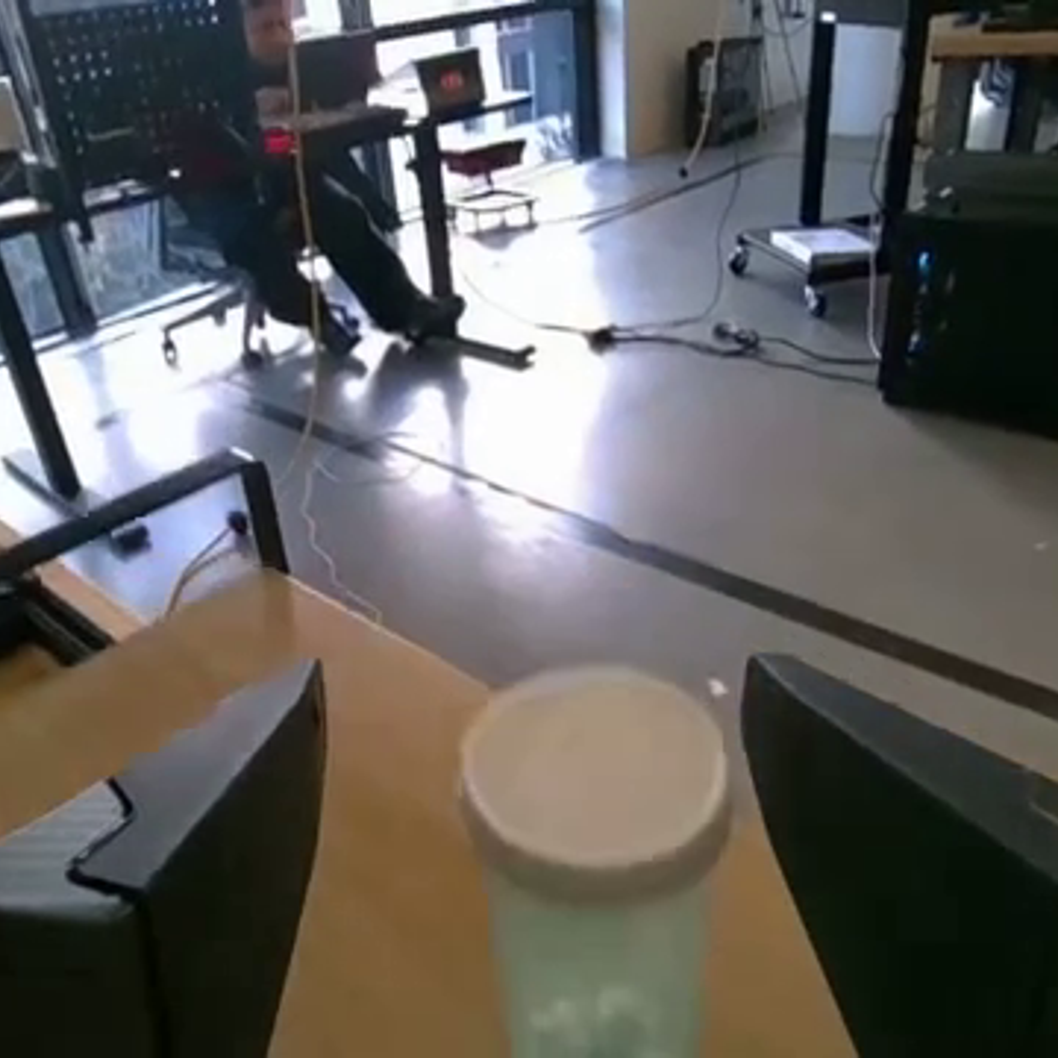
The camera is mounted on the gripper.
1. Can the hand, opened 2 inches, get around the white cap at (595, 762)?
yes
2. the depth at the white cap at (595, 762)? No need to be exact. Tell me briefly.
Maybe 4 inches.
